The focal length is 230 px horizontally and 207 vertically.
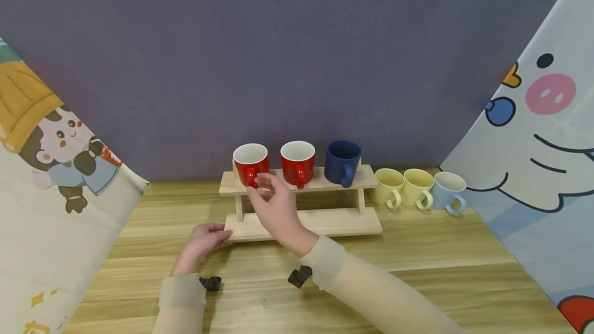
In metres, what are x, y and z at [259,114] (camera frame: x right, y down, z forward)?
(-0.087, -0.137, 0.525)

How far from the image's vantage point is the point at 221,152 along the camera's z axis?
629 mm

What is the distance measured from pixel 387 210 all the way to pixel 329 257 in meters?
0.39

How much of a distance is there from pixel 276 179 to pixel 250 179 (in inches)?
3.27

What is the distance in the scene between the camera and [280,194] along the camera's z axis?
15.93 inches

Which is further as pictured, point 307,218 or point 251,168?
point 307,218

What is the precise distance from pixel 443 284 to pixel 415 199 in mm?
241

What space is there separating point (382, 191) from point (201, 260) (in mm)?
493

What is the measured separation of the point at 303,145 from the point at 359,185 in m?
0.18

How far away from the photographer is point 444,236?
0.60 metres

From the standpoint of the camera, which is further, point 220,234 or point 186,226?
point 186,226

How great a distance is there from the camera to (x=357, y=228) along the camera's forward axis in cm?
56.0

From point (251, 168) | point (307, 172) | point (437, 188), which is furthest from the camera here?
point (437, 188)

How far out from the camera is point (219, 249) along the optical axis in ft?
1.90

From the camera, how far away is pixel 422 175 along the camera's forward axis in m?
0.64

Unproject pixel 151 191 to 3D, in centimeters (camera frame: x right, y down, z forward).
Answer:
(-46.8, 8.8, 72.1)

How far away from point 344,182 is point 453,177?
345mm

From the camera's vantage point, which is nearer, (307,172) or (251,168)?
(251,168)

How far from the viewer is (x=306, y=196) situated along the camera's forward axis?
27.92 inches

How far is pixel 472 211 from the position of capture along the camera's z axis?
66.4cm

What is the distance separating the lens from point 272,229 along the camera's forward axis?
0.39 metres

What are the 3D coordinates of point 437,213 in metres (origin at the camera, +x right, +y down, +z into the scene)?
(0.407, 0.150, 0.666)

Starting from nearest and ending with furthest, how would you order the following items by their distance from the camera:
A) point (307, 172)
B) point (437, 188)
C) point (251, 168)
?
point (251, 168)
point (307, 172)
point (437, 188)
